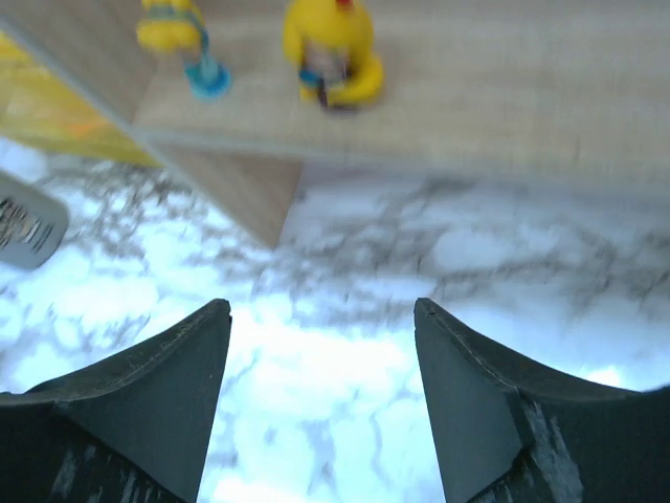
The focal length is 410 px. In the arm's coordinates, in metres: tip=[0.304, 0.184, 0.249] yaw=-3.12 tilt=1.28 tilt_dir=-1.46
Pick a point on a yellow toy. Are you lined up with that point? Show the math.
Yellow toy: pixel (329, 34)
Spot straight below the gripper: (403, 377)
Gap right in the image ≈ 0.013 m (as if seen from straight overhead; perspective puts the point's pixel left of the landing spot)
Gap up in the image ≈ 0.097 m
Image right, in the arm's axes = (cos(yaw), sin(yaw)) = (cos(-3.12), sin(-3.12)) = (-1.000, -0.022)
Image up, in the arm's axes = (-sin(yaw), cos(yaw)) = (0.022, -1.000)
Move = gap right · image right + gap up · image up = 0.013 · (-1.000, -0.022) + 0.097 · (0.022, -1.000) = (-0.011, -0.097) m
Goal = tip + move = (0.304, 0.184) + (-0.011, -0.097) = (0.293, 0.087) m
Distance to move = √((-0.011)² + (-0.097)²) = 0.098 m
Lined up (within 0.02 m)? 0.098 ≥ 0.02, so no
